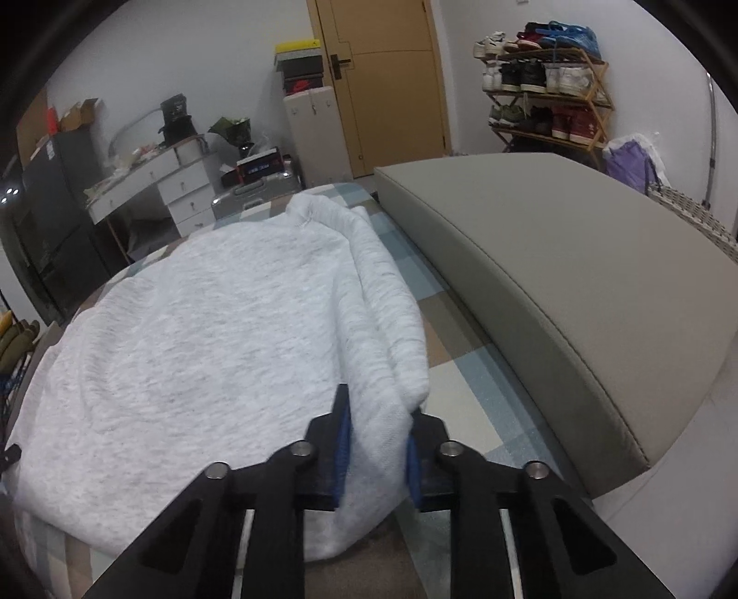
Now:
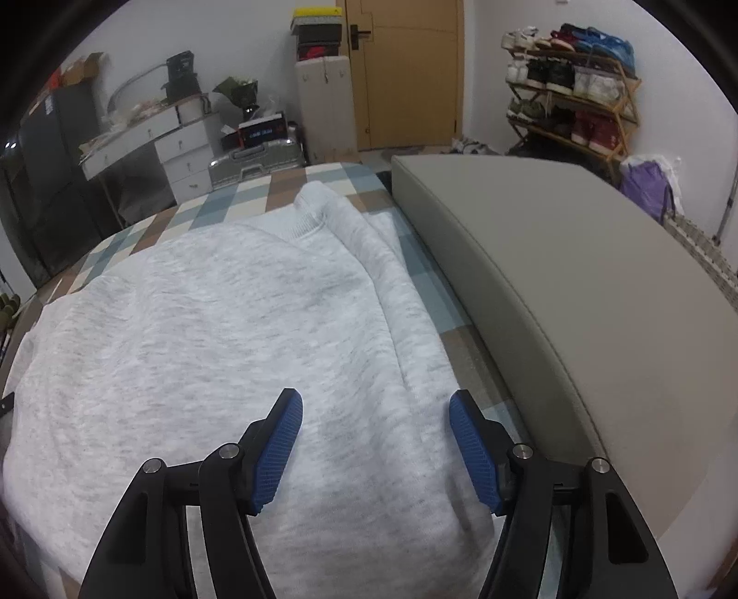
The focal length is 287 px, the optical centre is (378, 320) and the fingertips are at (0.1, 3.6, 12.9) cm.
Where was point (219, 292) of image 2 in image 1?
[230, 265]
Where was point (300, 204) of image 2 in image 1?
[290, 210]
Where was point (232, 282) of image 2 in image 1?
[239, 257]
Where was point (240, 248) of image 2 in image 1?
[245, 233]
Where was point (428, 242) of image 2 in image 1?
[414, 238]
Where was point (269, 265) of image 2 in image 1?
[268, 240]
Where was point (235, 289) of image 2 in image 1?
[242, 261]
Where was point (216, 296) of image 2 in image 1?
[227, 268]
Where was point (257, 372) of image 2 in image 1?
[263, 334]
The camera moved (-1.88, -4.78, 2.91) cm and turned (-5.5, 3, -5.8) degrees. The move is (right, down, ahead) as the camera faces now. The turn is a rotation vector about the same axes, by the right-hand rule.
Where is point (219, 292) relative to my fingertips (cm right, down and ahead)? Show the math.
Match in image 1: (230, 265)
Lens distortion: too large to triangulate
Estimated depth ≈ 16.9 cm
Right of the camera ≈ -10.5 cm
Down from the camera ≈ -1.9 cm
From the fingertips = (right, down, depth) - fingertips = (-10.5, -1.9, 16.9) - (0.1, 3.6, 12.9) = (-10.6, -5.5, 4.0) cm
Is that point where the fingertips would close? no
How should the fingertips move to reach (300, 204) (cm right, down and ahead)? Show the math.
Match in image 1: (290, 210)
Lens distortion: too large to triangulate
Estimated depth ≈ 23.9 cm
Right of the camera ≈ -7.1 cm
Down from the camera ≈ -10.5 cm
From the fingertips = (right, down, depth) - fingertips = (-7.1, -10.5, 23.9) - (0.1, 3.6, 12.9) = (-7.2, -14.1, 11.0) cm
Is that point where the fingertips would close? no
